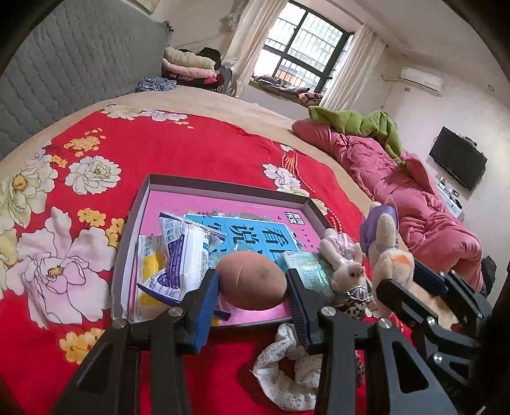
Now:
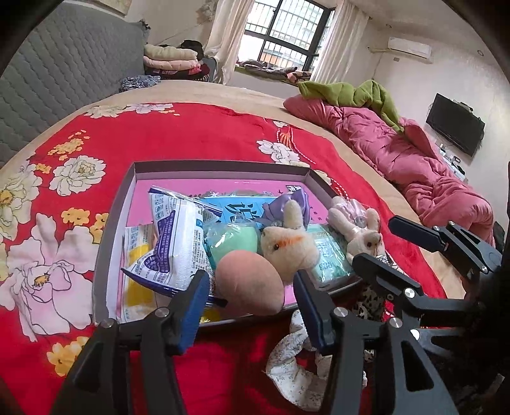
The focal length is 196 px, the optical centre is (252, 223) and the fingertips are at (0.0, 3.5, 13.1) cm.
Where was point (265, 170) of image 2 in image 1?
[267, 196]
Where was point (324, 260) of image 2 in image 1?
[310, 284]
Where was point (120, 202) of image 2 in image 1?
[136, 212]
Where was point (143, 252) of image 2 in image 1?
[156, 266]
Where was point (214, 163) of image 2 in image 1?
[222, 184]
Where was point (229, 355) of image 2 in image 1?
[222, 357]
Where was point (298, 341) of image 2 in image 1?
[282, 348]
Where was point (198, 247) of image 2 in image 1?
[205, 267]
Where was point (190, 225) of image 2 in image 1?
[197, 247]
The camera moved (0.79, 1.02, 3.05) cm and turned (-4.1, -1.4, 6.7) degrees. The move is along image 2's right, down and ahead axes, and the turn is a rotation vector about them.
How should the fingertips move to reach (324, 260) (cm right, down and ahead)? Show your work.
Same point in image 1: (310, 284)
Lens distortion: small
Without the rotation = (310, 284) rotated by (4.1, 1.4, -6.7) degrees = (320, 262)
Parallax in x = 320 − 324 = -4 px, too small to triangulate
Depth by eye ≈ 17.5 cm
Right of the camera ≈ 6.8 cm
Down from the camera ≈ 3.5 cm
From the fingertips = (right, down, depth) − fingertips = (6.8, 3.5, 17.5) − (0.0, 3.5, 13.1) = (6.8, 0.0, 4.4) cm
Would closing now pinch that exact spot? no
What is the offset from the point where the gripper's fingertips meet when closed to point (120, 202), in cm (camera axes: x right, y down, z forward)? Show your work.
Same point in image 1: (136, 212)
Lens distortion: too large to triangulate
Depth by eye ≈ 18.1 cm
Right of the camera ≈ -14.6 cm
Down from the camera ≈ -2.3 cm
From the fingertips = (right, down, depth) − fingertips = (-14.6, -2.3, 18.1) − (0.0, 3.5, 13.1) = (-14.6, -5.8, 5.0) cm
Would closing now pinch that exact spot? no
